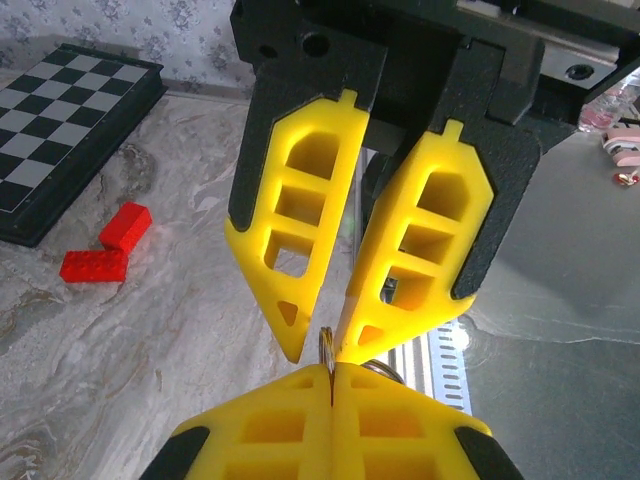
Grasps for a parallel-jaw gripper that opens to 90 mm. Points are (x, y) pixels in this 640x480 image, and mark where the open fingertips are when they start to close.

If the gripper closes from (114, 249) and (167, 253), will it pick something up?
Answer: No

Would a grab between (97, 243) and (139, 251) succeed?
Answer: Yes

